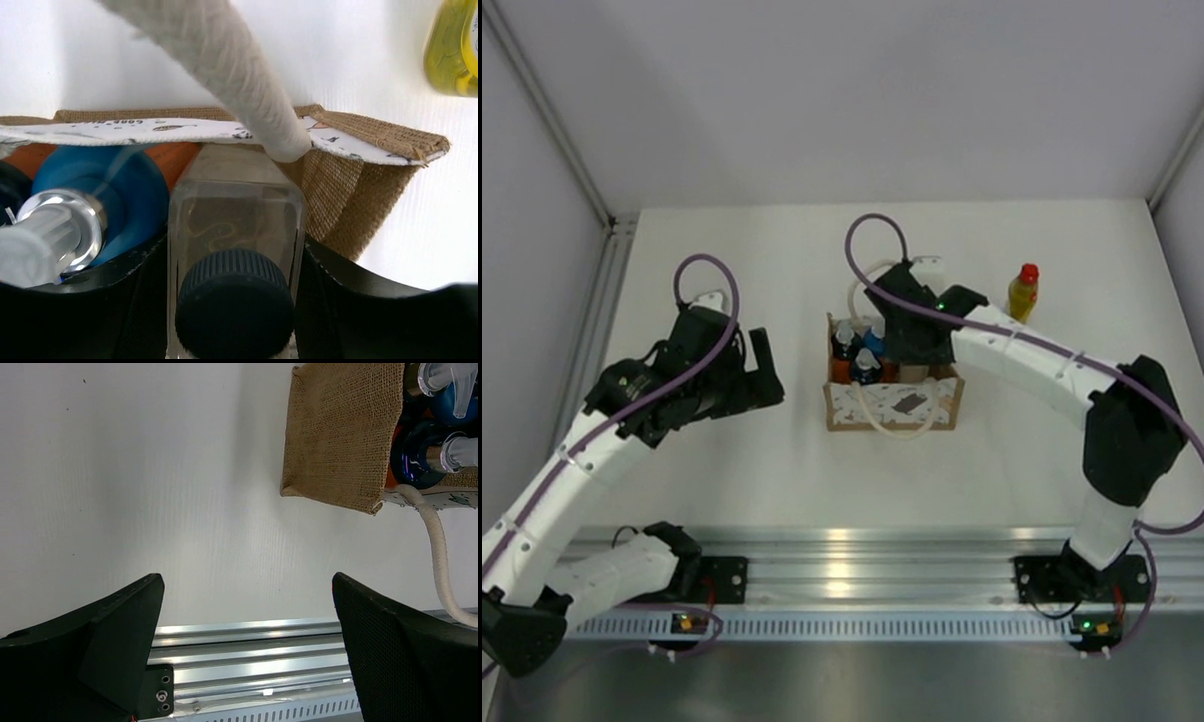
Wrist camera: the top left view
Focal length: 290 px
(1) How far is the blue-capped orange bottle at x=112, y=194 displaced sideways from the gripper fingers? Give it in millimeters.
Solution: 43 mm left.
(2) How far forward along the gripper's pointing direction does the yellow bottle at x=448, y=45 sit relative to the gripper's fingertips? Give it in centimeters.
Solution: 13.1 cm.
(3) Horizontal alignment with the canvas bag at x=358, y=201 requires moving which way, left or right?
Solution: Right.
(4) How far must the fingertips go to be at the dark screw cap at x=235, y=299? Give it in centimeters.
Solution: 6.8 cm.
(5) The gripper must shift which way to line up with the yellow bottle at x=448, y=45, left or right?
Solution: Right.
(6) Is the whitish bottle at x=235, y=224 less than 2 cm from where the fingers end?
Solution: No.
